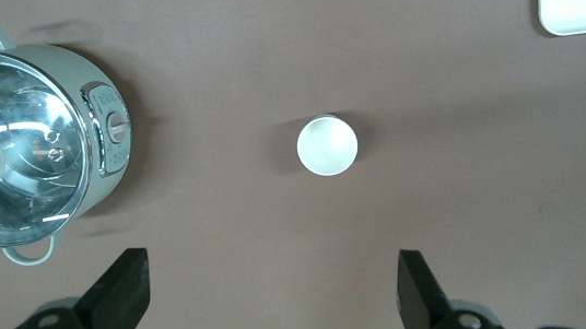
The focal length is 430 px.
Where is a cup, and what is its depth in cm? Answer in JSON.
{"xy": [326, 143], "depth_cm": 57.4}
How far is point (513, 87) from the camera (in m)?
0.608
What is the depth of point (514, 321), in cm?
66.9
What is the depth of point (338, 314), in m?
0.673
